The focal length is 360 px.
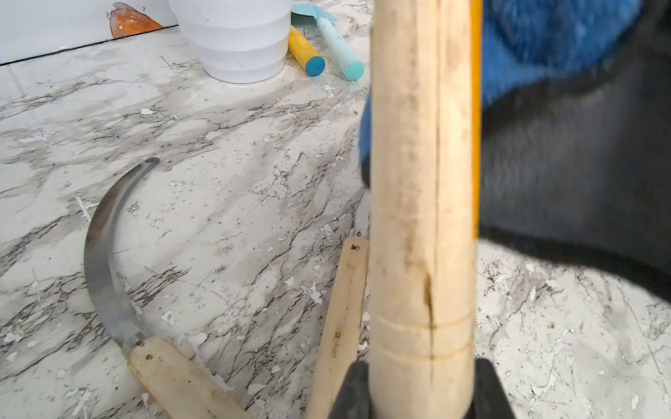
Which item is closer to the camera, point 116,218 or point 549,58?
point 549,58

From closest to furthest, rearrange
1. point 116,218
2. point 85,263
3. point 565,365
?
point 565,365 → point 85,263 → point 116,218

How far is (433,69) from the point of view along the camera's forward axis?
0.052 meters

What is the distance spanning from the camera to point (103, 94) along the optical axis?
40.3 cm

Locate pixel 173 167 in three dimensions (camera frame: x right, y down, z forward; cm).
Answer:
(-13.4, -3.6, 34.3)

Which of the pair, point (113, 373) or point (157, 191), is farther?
point (157, 191)

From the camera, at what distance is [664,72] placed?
57 mm

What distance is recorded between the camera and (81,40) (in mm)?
487

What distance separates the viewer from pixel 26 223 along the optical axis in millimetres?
311

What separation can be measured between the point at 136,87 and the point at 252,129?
0.447 feet

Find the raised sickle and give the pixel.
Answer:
(422, 178)

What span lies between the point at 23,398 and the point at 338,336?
0.552 ft

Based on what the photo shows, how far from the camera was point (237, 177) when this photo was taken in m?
0.335

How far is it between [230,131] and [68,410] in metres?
0.220

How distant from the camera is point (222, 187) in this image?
1.079ft

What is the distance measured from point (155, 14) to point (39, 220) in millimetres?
315

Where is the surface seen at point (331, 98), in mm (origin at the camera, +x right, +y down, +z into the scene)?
(-2, -117, 403)

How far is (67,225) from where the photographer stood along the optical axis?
30.9 cm
